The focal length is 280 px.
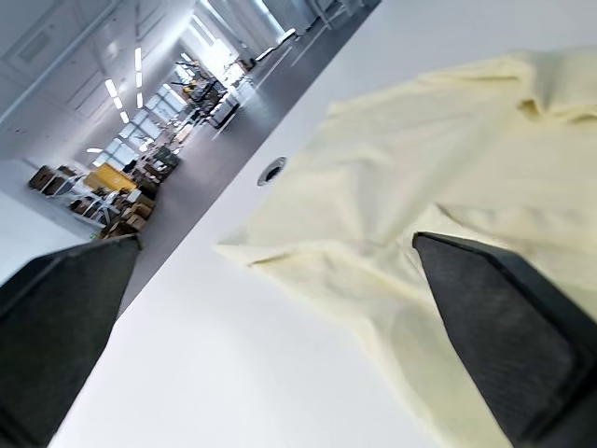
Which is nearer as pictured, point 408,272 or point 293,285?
point 408,272

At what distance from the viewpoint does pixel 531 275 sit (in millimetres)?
56

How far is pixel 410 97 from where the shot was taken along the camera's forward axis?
0.342 meters

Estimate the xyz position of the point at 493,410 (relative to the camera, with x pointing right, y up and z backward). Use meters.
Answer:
(0.042, -0.037, -0.061)

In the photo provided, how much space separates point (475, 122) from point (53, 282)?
27.8 centimetres

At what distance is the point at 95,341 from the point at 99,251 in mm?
23

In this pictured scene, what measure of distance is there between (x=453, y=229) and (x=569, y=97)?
113 mm

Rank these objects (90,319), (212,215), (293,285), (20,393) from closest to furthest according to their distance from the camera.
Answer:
(20,393) → (90,319) → (293,285) → (212,215)

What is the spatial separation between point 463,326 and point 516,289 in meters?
0.022

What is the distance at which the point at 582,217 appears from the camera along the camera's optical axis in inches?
5.19

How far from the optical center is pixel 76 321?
6.7 cm

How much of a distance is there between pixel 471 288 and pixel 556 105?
0.198 metres

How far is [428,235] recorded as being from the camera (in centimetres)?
8.9

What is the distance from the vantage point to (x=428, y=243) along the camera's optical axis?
88 mm

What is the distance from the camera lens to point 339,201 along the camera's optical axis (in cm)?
30.7

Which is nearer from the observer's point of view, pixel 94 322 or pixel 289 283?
pixel 94 322

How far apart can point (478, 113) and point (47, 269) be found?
0.946 ft

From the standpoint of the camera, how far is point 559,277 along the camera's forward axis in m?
0.124

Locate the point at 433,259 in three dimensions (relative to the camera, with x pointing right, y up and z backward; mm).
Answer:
(41, -7, -86)

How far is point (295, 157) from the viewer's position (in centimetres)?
50.5

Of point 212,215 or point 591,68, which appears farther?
point 212,215

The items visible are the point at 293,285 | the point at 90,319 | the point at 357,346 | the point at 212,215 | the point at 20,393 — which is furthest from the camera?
the point at 212,215

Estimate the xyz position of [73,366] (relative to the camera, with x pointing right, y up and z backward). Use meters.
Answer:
(-0.052, -0.030, -0.065)
